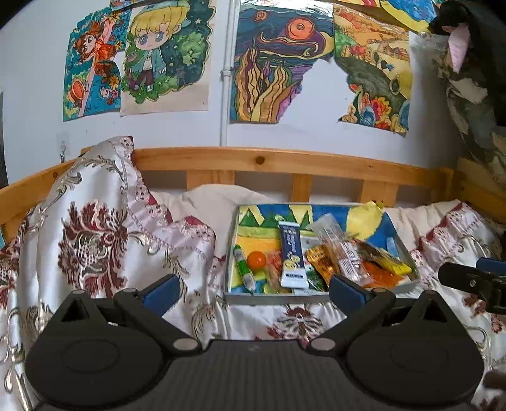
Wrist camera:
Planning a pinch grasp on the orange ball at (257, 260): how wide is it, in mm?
32 mm or so.
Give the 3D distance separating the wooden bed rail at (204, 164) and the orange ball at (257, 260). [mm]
I get 276 mm.
